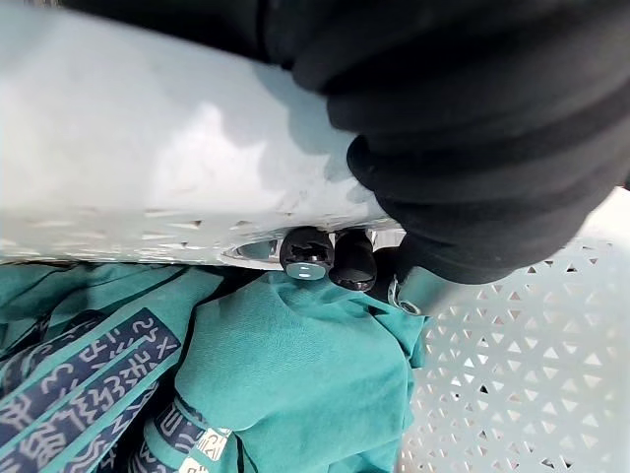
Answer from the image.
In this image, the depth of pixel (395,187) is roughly 63 mm.
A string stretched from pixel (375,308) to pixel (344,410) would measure 52 mm.
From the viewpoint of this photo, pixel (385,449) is 180 mm away.
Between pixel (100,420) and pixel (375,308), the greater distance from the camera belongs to pixel (375,308).
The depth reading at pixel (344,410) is 147 mm.
